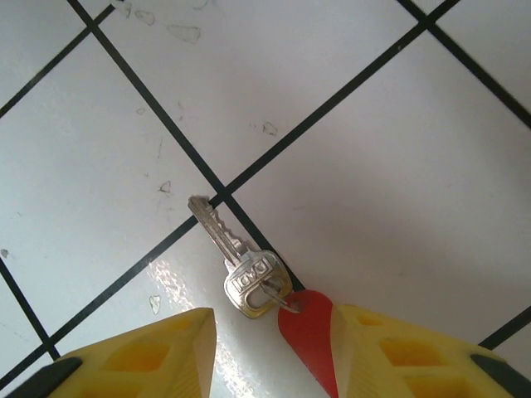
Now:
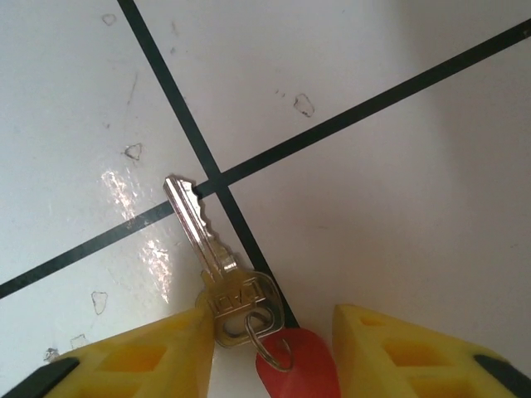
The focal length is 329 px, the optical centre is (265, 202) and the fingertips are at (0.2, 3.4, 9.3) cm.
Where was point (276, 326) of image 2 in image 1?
[286, 290]
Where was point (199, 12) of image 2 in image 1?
[193, 92]
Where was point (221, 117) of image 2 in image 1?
[218, 150]
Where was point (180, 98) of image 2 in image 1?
[190, 146]
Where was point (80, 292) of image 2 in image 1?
[141, 298]
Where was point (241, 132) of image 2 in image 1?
[233, 156]
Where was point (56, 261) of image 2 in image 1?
[122, 278]
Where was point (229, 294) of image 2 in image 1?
[246, 273]
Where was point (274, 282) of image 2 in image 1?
[278, 257]
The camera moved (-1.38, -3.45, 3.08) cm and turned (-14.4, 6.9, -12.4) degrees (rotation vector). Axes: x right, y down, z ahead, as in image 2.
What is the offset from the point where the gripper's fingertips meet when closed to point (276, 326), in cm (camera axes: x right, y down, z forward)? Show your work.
Match in image 1: (286, 290)
Lens distortion: small
Without the rotation = (286, 290) rotated by (14.4, -6.9, 12.4) degrees = (236, 204)
Disparity in y = 204 - 326 = -122 px
Pixels from centre = 204 - 202 = 2 px
Depth = (focal length · move down - pixels from centre · move ahead) / disparity = (329 · (-3.45) - 2 · 3.08) / (-122) = (-1135.05 - 6.16) / (-122) = -1141.21 / (-122) = 9.4 cm
Right of the camera = (x - centre x) · depth / focal length = (276 - 265) · 9.4 / 329 = 0.3 cm
Down from the camera = (y - centre y) · depth / focal length = (326 - 202) · 9.4 / 329 = 3.5 cm
From the fingertips = (right, down, depth) - fingertips = (0.3, 3.5, 9.4) - (0.2, 3.4, 9.3) = (0.1, 0.1, 0.1) cm
Between the fingers? yes
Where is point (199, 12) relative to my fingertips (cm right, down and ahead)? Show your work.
Match in image 1: (193, 92)
Lens distortion: small
Without the rotation = (193, 92) rotated by (14.4, -6.9, 12.4) degrees = (177, -37)
Disparity in y = -37 - 12 = -49 px
Pixels from centre = -37 - 202 = -239 px
Depth = (focal length · move down - pixels from centre · move ahead) / disparity = (329 · (-3.45) - (-239) · 3.08) / (-49) = (-1135.05 - (-736.12)) / (-49) = -398.93 / (-49) = 8.1 cm
Right of the camera = (x - centre x) · depth / focal length = (199 - 265) · 8.1 / 329 = -1.6 cm
Down from the camera = (y - centre y) · depth / focal length = (12 - 202) · 8.1 / 329 = -4.7 cm
From the fingertips = (right, down, depth) - fingertips = (-1.6, -4.7, 8.1) - (0.2, 3.4, 9.3) = (-1.8, -8.1, -1.2) cm
Between the fingers? no
